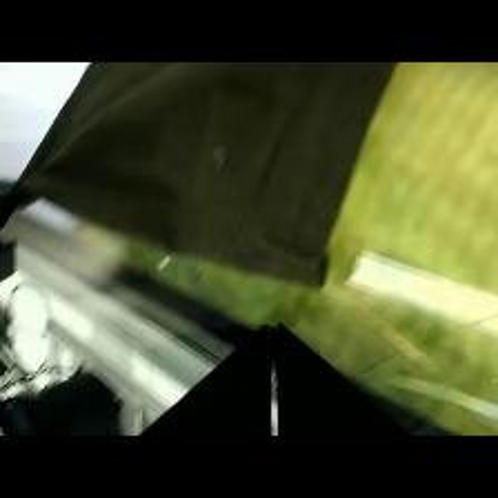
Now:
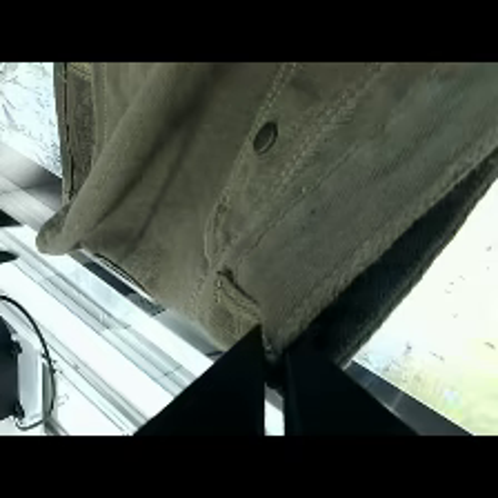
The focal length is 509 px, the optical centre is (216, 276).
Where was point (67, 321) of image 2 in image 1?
[145, 380]
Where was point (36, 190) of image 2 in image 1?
[121, 280]
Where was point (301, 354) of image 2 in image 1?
on the gripper
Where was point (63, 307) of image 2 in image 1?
[142, 369]
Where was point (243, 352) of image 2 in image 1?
on the gripper
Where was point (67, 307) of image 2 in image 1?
[145, 369]
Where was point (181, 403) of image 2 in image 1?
on the gripper
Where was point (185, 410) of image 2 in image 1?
on the gripper
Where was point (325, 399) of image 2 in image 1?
on the gripper
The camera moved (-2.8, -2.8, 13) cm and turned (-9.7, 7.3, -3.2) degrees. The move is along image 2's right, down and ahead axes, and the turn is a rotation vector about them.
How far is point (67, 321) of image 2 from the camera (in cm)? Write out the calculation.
Same point in image 1: (145, 380)
Lens distortion: small
With the camera's turn undone = (145, 380) rotated by (9.7, -7.3, 3.2) degrees = (76, 288)
Disparity in y = 288 - 321 = -33 px
Pixels from centre = 288 - 276 = 12 px
Depth = (focal length · move down - pixels from centre · move ahead) / disparity = (509 · (-2.8) - 12 · 13) / (-33) = (-1425.2 - 156) / (-33) = -1581.2 / (-33) = 47.9 cm
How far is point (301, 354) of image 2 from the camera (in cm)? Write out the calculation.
Same point in image 1: it moves with the camera, so can't triangulate
Depth by eye ≈ 13.9 cm
